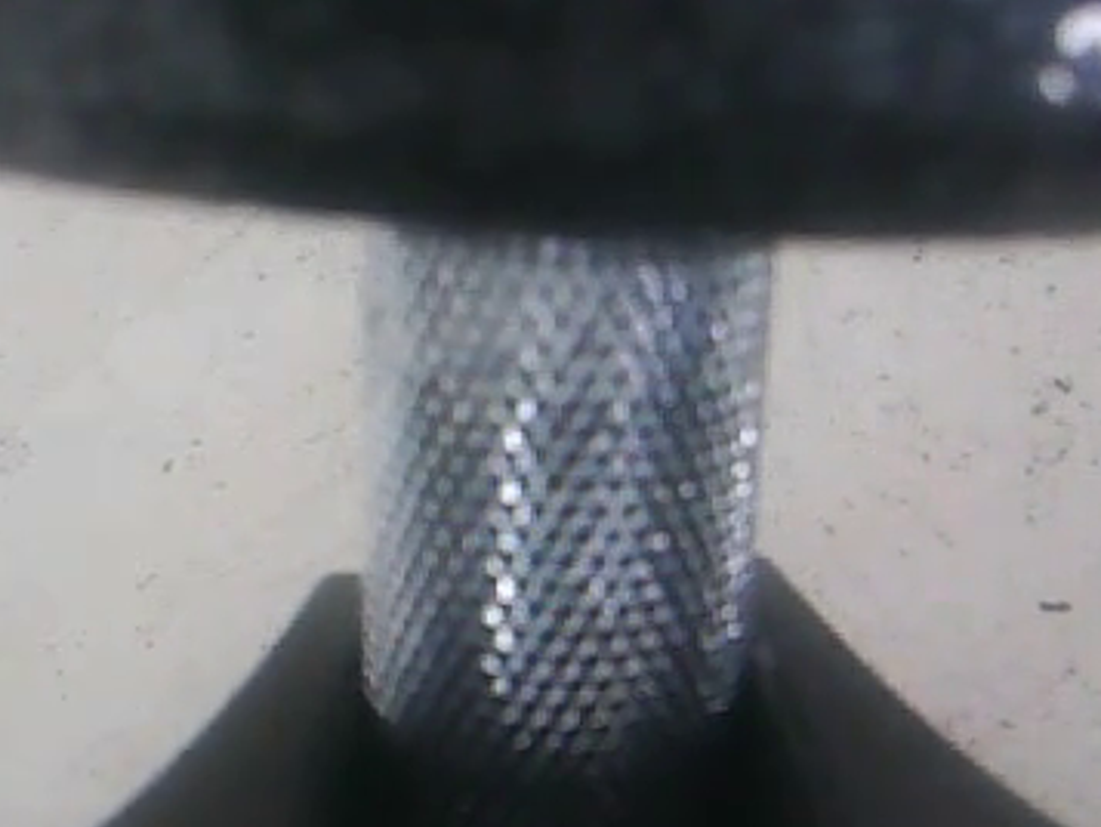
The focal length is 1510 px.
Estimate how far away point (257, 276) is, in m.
0.241
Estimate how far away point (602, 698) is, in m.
0.100
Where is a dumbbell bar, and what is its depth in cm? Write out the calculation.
Pixel: (562, 489)
Edge pixels: (374, 713), (722, 722)
Size in pixels = sqrt((722 - 374)^2 + (722 - 713)^2) = 348 px
Physical size: about 2.4 cm
Distance from the camera = focal length * physical size / size in pixels = 1510 * 2.4 / 348 = 10.4 cm
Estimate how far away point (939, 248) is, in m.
0.203
